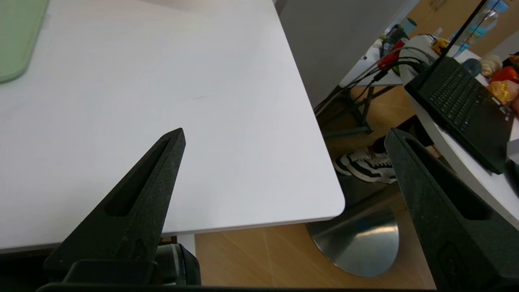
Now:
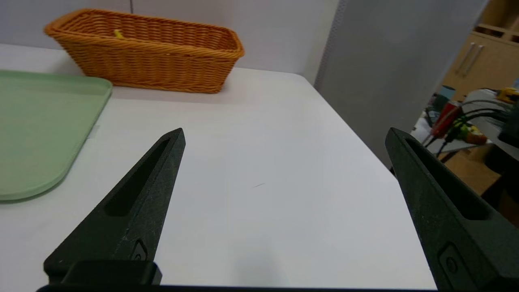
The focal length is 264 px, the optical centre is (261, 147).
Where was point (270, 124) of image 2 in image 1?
[221, 41]
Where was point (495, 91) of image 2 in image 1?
[434, 40]
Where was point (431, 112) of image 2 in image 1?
[386, 45]
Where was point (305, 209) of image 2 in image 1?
[233, 123]
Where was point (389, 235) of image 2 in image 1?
[289, 149]
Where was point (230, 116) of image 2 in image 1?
[183, 26]
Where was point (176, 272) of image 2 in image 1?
[130, 156]
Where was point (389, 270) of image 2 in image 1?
[280, 171]
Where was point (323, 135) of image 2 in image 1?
[266, 60]
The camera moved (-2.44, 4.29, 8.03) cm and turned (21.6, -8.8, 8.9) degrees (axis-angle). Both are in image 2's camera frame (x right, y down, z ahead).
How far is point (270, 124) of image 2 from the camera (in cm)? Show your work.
In image 1: (221, 41)
Lens distortion: small
Corrected for the turn = (221, 41) rotated by (-21.6, 8.8, -8.9) degrees = (256, 150)
Shift in y = 150 - 124 = 26 px
Pixels from centre = 150 - 147 = 3 px
Depth = (focal length * move down - pixels from centre * move ahead) / shift = (264 * 4.29 - 3 * 8.03) / 26 = (1132.56 - 24.09) / 26 = 1108.47 / 26 = 42.6 cm
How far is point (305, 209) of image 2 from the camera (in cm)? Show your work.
In image 1: (233, 123)
Lens distortion: small
Corrected for the turn = (233, 123) rotated by (-21.6, 8.8, -8.9) degrees = (278, 226)
Shift in x = 278 - 305 = -27 px
Pixels from centre = 278 - 261 = 17 px
Depth = (focal length * move right - pixels from centre * move ahead) / shift = (264 * (-2.44) - 17 * 8.03) / (-27) = (-644.16 - 136.51) / (-27) = -780.67 / (-27) = 28.9 cm
